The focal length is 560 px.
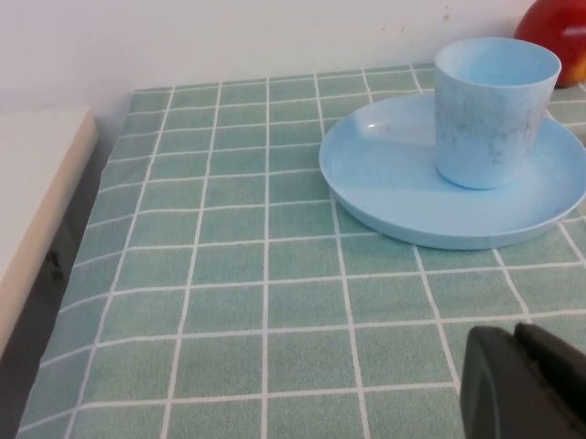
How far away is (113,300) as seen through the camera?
283mm

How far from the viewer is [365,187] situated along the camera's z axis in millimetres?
341

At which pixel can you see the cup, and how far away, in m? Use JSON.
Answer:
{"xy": [494, 110], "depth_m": 0.298}

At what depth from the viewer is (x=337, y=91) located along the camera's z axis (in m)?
0.447

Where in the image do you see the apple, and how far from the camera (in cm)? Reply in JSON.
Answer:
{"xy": [558, 37], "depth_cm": 39.5}

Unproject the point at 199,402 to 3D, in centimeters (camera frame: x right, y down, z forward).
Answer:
(-4.0, 7.5, 23.4)

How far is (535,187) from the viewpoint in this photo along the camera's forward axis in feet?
1.069

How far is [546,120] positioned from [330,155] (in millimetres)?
140

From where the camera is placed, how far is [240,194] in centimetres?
34.7

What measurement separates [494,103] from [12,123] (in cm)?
36.0

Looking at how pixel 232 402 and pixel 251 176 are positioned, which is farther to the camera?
pixel 251 176

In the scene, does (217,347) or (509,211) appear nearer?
(217,347)

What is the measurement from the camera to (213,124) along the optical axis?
41.7cm

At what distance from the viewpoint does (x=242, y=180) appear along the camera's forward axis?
358 mm

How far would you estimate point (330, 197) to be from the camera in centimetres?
33.7

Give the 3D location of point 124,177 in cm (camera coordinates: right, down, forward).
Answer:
(-11.3, -3.1, 37.0)

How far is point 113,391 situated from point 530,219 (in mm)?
228

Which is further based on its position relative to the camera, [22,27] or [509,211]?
[22,27]

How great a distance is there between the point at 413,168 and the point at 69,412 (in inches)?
9.27
